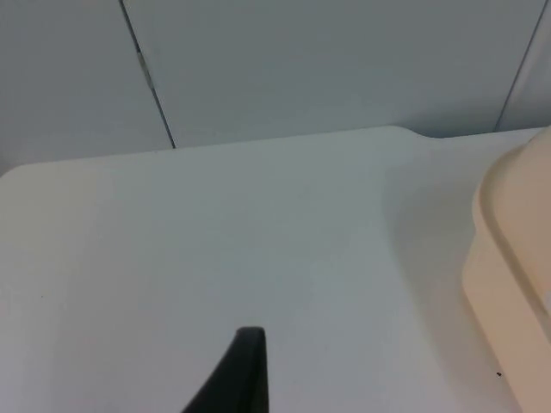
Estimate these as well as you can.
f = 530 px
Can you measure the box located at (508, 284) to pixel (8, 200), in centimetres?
53 centimetres
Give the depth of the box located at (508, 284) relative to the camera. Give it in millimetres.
395 millimetres
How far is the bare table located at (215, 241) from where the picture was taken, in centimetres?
57 centimetres
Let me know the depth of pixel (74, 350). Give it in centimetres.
51 centimetres
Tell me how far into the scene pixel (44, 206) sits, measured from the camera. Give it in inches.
24 inches
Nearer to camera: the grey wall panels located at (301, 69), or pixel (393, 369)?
Pixel (393, 369)
